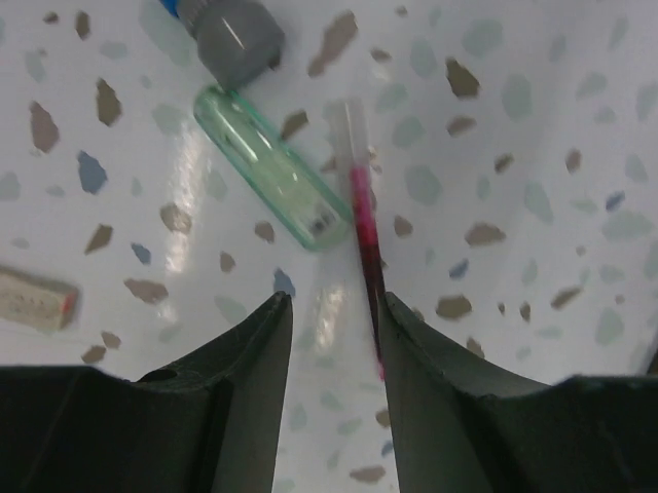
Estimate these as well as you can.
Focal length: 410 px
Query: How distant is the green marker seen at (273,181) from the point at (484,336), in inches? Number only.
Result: 5.4
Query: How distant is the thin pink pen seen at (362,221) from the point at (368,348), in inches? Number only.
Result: 2.7
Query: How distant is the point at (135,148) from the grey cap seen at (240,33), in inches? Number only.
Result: 2.9
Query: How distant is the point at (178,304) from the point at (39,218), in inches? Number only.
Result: 2.9
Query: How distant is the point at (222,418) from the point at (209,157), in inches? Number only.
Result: 5.8
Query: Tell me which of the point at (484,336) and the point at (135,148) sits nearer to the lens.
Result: point at (135,148)
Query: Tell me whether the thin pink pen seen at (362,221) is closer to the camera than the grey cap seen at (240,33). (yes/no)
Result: no
